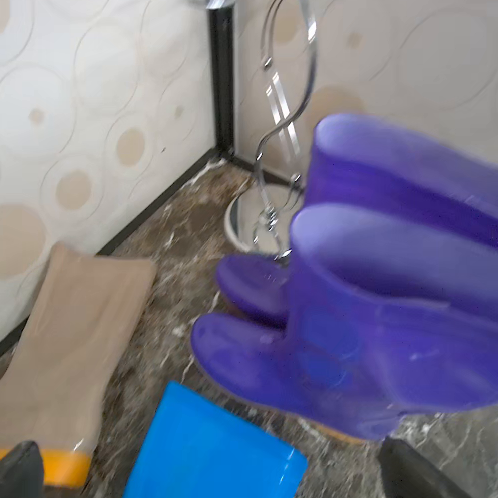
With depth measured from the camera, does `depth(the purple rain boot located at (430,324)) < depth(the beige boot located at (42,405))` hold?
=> yes
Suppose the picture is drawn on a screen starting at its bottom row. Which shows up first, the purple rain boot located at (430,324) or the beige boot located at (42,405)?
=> the beige boot
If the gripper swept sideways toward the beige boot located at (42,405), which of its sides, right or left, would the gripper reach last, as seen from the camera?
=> left
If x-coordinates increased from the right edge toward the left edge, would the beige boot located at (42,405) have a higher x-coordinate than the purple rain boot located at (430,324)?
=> yes
